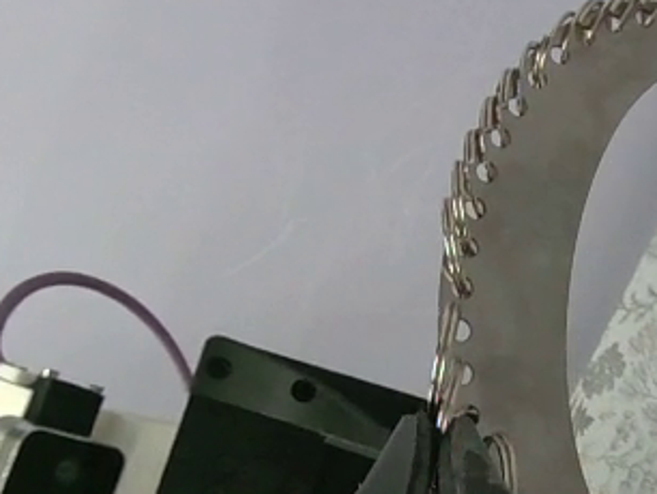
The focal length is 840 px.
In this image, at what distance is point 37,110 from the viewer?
0.779m

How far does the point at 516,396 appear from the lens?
150 mm

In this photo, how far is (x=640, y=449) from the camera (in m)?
0.643

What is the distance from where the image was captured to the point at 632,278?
0.775 m

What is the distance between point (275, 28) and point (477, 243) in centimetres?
66.4

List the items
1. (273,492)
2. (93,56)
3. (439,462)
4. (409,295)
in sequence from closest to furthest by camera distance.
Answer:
1. (439,462)
2. (273,492)
3. (93,56)
4. (409,295)

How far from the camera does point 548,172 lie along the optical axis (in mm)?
165

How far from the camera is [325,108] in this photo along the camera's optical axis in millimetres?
801

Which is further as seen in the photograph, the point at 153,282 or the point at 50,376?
the point at 153,282

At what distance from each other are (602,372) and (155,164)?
45.0cm

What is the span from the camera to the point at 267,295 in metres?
0.818

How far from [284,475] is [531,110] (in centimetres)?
15.9

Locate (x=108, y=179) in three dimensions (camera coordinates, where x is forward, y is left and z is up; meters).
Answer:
(0.792, 0.193, 0.058)

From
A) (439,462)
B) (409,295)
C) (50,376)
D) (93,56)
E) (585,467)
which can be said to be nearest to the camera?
(439,462)

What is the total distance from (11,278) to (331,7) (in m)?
0.377

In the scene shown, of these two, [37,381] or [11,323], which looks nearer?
[37,381]

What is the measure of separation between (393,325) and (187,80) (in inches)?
11.67

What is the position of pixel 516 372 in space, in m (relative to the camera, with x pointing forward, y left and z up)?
(0.151, -0.035, -0.023)

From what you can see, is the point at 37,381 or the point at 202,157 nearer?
the point at 37,381

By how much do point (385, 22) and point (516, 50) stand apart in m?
0.129

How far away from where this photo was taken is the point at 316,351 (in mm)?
830

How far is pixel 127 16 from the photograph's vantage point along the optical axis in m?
0.776

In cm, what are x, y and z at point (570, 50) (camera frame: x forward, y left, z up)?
(17.2, -5.0, 4.0)
